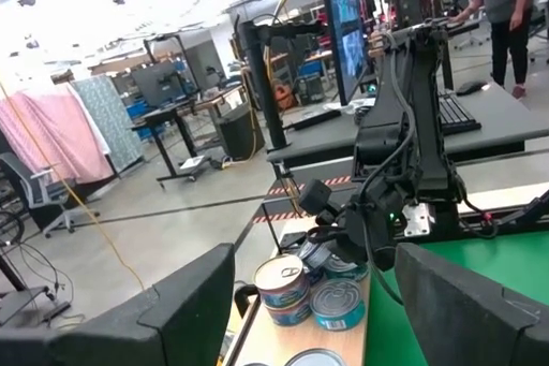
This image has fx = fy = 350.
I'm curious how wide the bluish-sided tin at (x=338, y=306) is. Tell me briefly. Approximately 3.2 inches.
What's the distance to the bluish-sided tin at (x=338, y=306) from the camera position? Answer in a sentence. The bluish-sided tin at (x=338, y=306) sits about 21.0 inches away.
